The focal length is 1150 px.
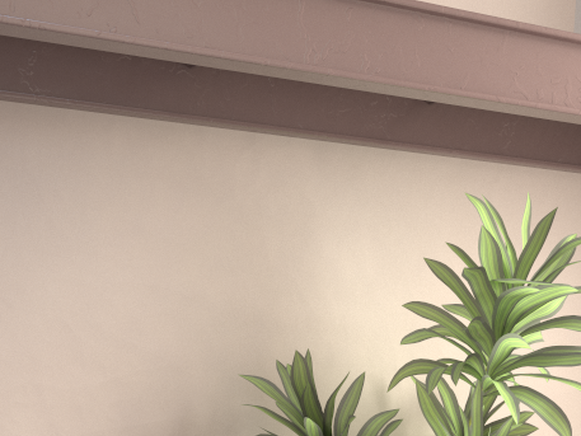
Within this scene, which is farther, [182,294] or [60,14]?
[182,294]

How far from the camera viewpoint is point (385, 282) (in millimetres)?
4029

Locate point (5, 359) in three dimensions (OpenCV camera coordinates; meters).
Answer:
(-0.81, 0.38, 3.33)

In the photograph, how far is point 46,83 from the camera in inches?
137

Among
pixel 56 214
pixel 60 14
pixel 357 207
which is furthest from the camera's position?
pixel 357 207

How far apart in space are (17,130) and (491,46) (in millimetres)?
1299

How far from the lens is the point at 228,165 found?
3.76m

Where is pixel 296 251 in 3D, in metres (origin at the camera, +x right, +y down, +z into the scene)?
(0.02, 0.10, 3.86)

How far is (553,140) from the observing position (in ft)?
14.5

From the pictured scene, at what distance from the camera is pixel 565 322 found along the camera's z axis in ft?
11.2

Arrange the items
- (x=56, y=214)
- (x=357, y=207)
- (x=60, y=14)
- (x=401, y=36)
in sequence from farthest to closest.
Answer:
(x=357, y=207) → (x=56, y=214) → (x=401, y=36) → (x=60, y=14)

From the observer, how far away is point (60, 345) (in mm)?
3422

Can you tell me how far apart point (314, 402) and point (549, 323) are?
0.71m

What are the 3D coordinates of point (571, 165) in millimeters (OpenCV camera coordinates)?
(997, -168, 4421)

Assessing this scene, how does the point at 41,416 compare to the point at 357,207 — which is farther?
the point at 357,207

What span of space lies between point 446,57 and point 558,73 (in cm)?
39

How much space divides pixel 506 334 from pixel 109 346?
1.16 metres

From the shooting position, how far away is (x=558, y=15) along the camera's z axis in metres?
4.61

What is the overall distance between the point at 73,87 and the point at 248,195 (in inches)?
24.3

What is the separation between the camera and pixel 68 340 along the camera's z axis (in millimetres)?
3435

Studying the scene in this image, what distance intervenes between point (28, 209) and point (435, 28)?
46.9 inches

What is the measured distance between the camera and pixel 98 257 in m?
3.51

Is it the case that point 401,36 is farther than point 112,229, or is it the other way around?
point 112,229
